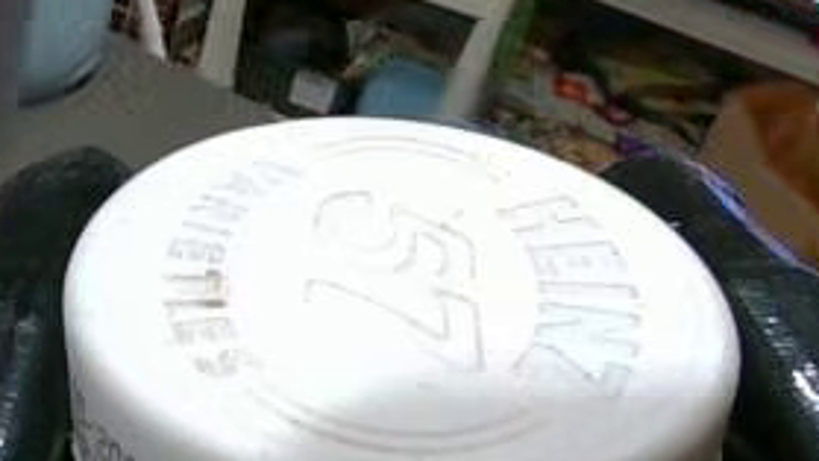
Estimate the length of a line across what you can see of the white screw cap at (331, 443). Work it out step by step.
Actual size ≈ 3.4 cm
Opposite edges: (74, 443), (720, 443)
Apparent size = 720 - 74 = 646 px
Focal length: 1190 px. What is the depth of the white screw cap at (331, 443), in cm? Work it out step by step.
Depth = focal length × actual size / apparent size = 1190 × 3.4 / 646 = 6.3 cm
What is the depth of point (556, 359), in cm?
6.1
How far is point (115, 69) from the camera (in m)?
1.09
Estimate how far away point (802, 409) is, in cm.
6.3
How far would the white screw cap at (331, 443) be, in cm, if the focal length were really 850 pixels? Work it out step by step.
Depth = focal length × actual size / apparent size = 850 × 3.4 / 646 = 4.5 cm
